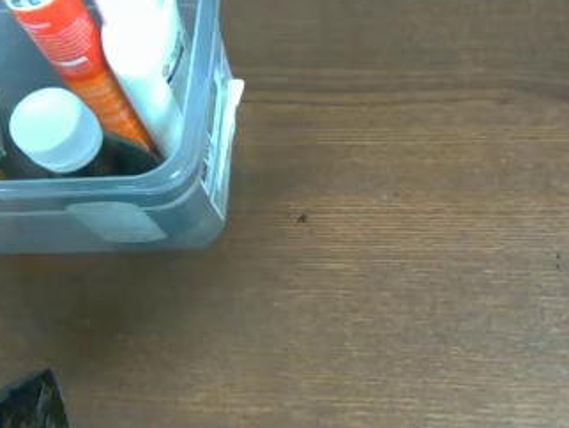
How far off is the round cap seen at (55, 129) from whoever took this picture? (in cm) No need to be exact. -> about 22cm
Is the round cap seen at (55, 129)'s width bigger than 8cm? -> nope
